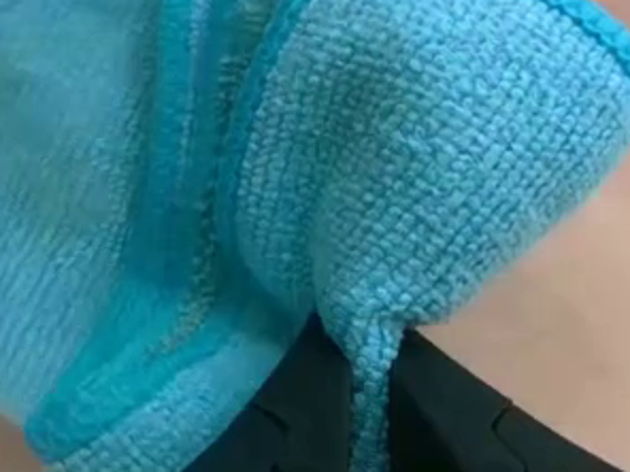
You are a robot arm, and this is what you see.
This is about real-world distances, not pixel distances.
point-to-point distance the spot at pixel (203, 288)–the spot at pixel (475, 458): 6 centimeters
point-to-point distance the spot at pixel (201, 28)–the spot at pixel (41, 424): 7 centimeters
point-to-point distance the spot at pixel (396, 354)–the spot at pixel (379, 434): 1 centimeter
camera depth of the spot at pixel (241, 315): 11 centimeters
depth reading for the spot at pixel (475, 458): 6 centimeters
the spot at pixel (379, 434) depth from viewpoint: 9 centimeters
the spot at pixel (201, 28) camera depth: 11 centimeters
